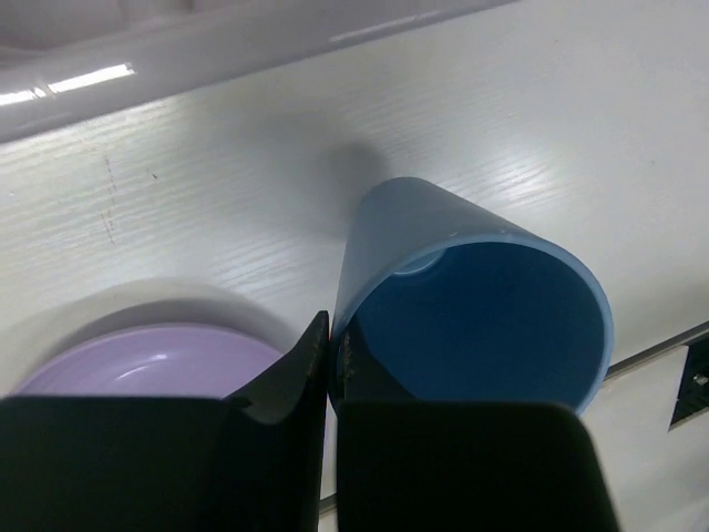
need distance pixel (300,326) to pixel (398,172)
(in inches)
=> ~4.6 inches
From the camera's point of view, is pixel (140,220) or pixel (506,310) farther away?
=> It would be pixel (140,220).
dist pixel (506,310) to pixel (544,396), in inches?
=> I get 1.7 inches.
Please compare pixel (222,347) and pixel (544,396) and say which is nearer to the camera.
=> It looks like pixel (544,396) is nearer.
